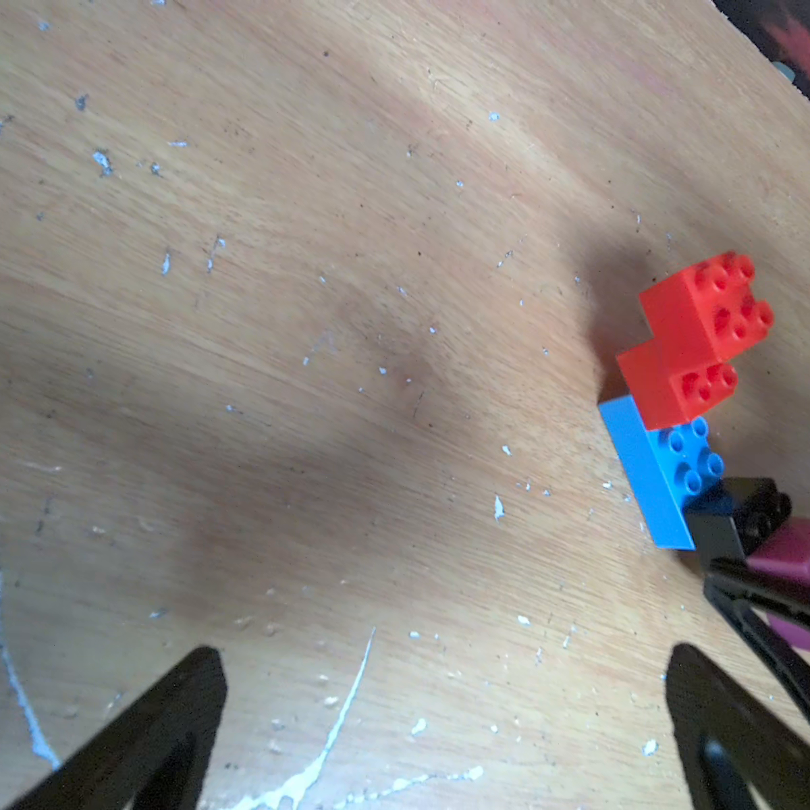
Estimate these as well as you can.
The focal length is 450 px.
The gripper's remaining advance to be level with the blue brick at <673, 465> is 9.2 cm.
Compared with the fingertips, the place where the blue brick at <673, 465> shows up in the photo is higher.
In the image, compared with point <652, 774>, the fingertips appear higher.
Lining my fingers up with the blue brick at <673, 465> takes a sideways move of 9.7 cm to the right.
